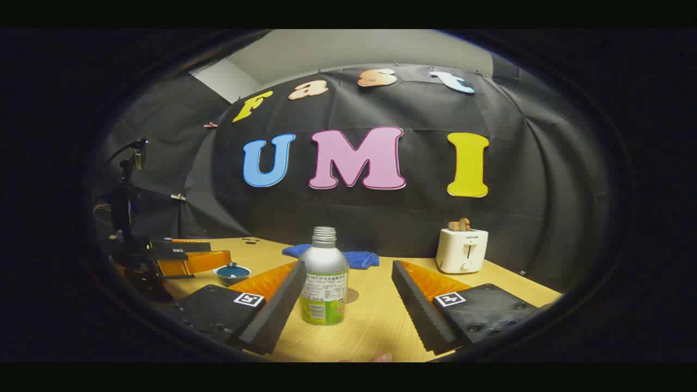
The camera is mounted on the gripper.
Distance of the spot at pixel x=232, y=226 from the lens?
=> ~706 mm
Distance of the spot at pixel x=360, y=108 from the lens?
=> ~607 mm
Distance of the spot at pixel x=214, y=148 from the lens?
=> ~811 mm
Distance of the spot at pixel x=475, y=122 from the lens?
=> ~484 mm
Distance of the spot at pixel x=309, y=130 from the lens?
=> ~663 mm
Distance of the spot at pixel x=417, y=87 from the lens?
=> ~554 mm
